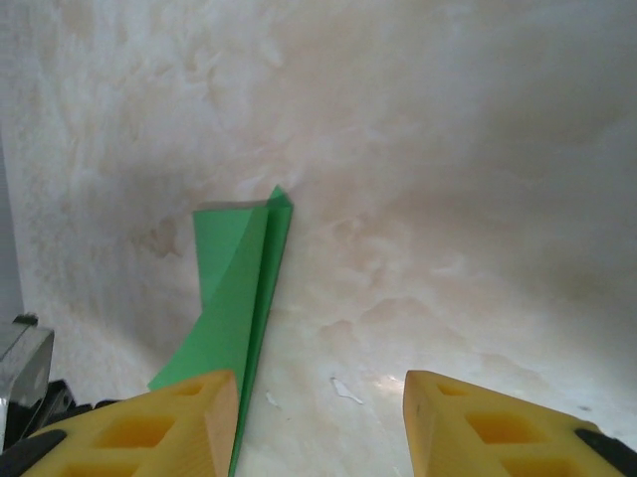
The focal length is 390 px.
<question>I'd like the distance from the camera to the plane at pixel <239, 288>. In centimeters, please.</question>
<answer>Around 18.1 centimeters.</answer>
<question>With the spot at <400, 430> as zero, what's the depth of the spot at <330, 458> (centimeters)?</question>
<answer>The spot at <330, 458> is 2.8 centimeters farther back.</answer>
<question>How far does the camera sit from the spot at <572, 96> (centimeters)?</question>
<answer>Somewhere near 9.9 centimeters.</answer>
